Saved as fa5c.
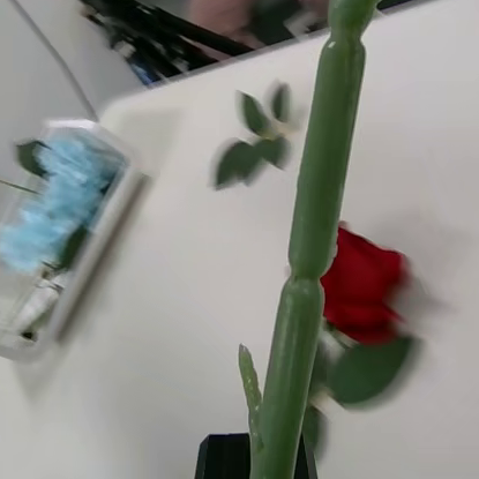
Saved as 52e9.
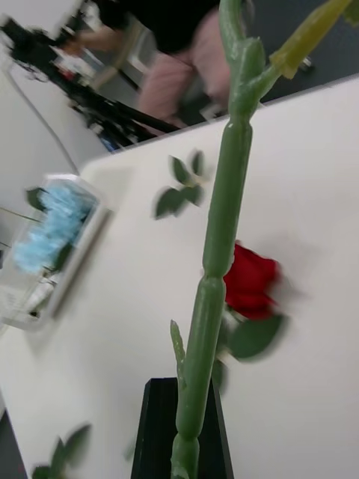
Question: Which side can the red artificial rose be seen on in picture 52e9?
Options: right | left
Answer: right

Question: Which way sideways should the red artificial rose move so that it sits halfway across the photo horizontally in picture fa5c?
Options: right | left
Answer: left

